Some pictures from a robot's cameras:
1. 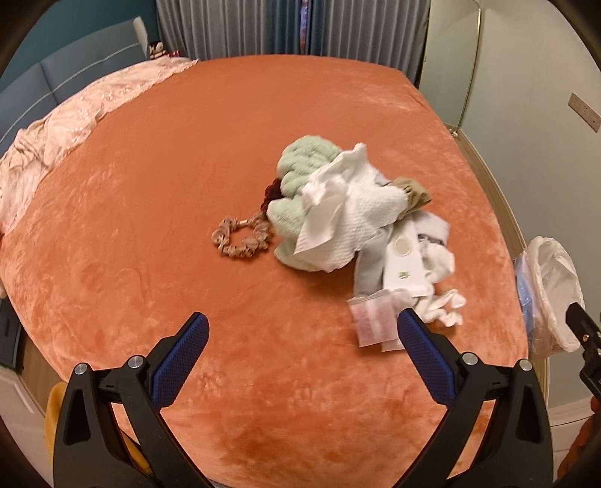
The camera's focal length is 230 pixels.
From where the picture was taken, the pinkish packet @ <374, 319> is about 190 mm away.
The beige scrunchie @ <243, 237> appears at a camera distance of 303 mm.
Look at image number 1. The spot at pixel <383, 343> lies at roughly 206 mm from the camera.
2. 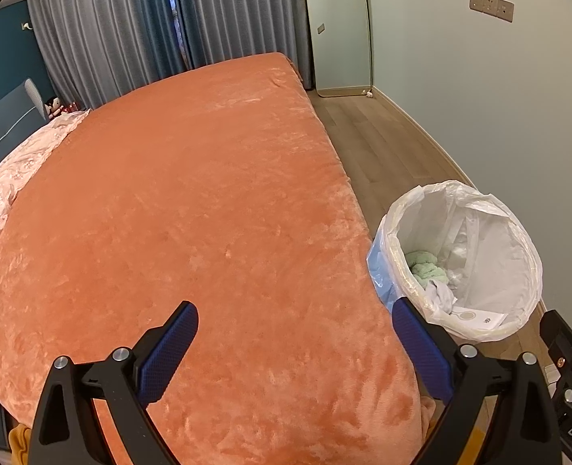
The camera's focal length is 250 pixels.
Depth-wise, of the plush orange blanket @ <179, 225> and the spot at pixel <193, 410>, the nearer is the spot at pixel <193, 410>.
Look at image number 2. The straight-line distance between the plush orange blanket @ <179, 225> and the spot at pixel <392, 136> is 1396 mm.
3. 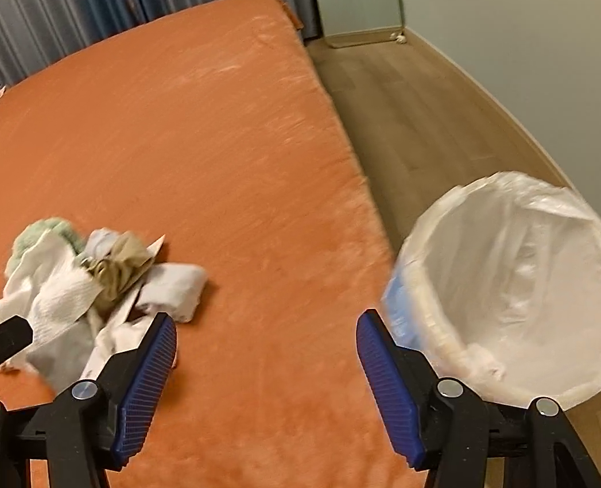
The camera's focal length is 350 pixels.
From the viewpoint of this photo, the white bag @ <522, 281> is 411 mm away.
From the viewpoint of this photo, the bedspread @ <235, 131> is 532 mm away.
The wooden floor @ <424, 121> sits 1283 mm from the camera.
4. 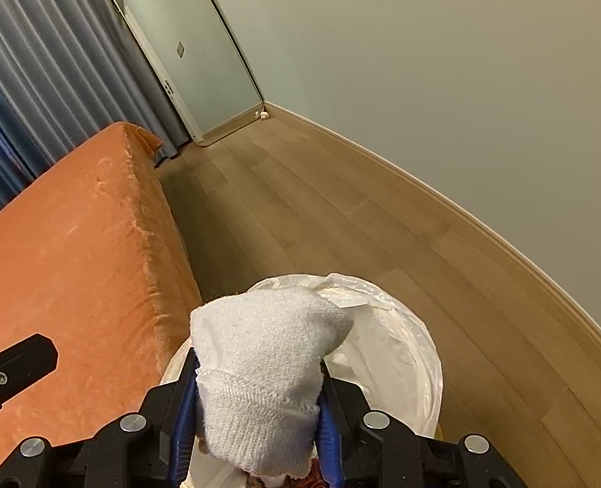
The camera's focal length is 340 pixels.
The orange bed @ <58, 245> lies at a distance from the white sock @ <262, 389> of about 809 mm.
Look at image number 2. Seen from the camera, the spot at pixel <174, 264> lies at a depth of 335 mm.
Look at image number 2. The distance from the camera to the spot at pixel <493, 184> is 803 mm.
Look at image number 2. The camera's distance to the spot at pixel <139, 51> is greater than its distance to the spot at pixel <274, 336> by 1059 mm.
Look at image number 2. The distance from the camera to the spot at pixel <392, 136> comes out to 1349 mm.
